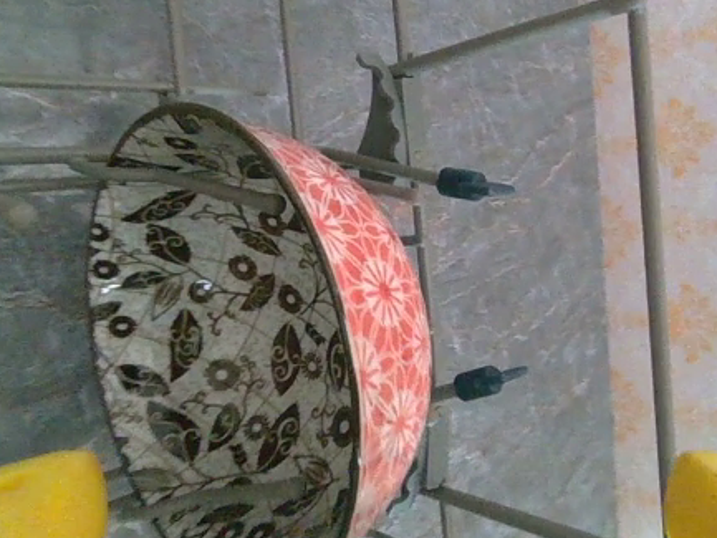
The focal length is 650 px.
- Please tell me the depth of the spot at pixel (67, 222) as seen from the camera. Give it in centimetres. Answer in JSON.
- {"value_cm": 22.1}
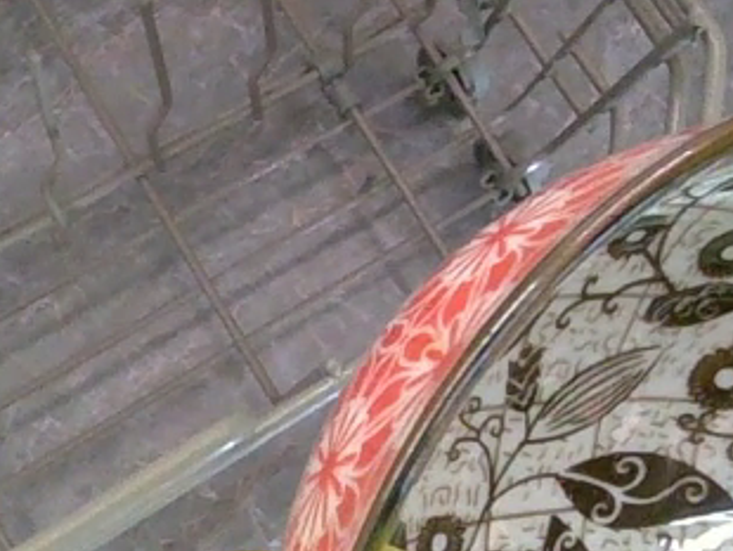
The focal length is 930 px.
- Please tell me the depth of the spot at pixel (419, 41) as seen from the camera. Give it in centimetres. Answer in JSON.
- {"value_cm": 43.2}
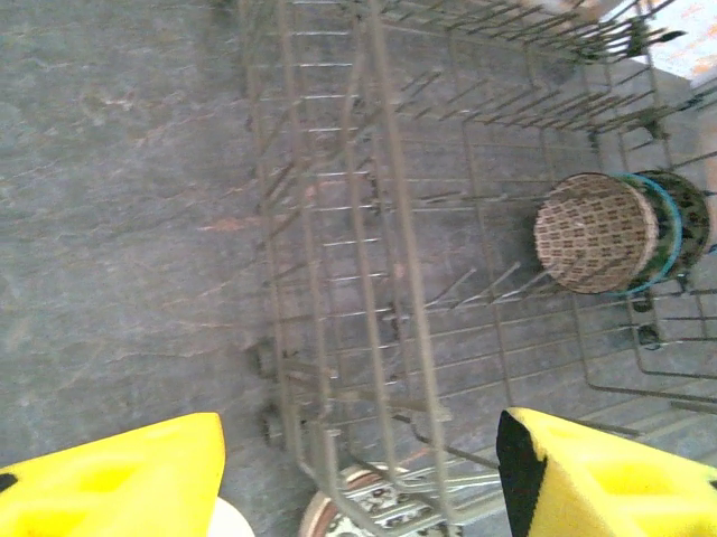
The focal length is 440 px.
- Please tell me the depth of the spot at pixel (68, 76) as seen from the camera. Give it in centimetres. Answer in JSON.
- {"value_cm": 33.9}
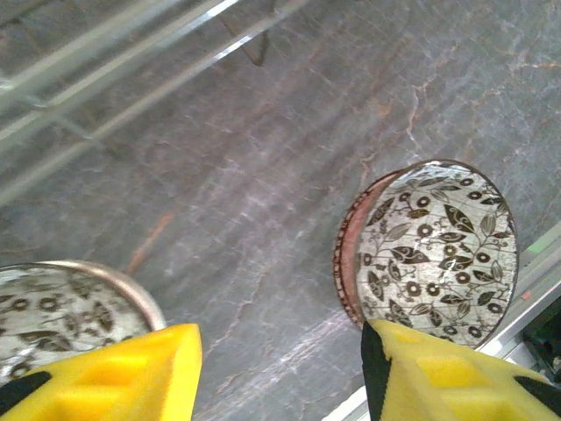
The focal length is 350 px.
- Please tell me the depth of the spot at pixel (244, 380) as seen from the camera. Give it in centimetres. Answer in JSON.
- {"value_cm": 25.1}
